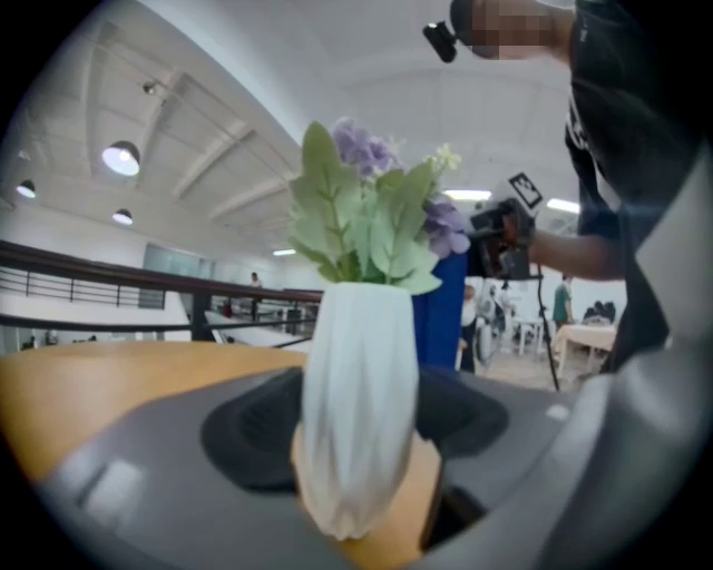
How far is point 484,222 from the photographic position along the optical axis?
17.1 cm

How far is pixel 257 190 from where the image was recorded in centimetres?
353.9

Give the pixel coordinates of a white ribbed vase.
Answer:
(359, 402)

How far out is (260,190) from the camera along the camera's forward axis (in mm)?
3506

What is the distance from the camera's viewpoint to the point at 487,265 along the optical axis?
8.54 inches
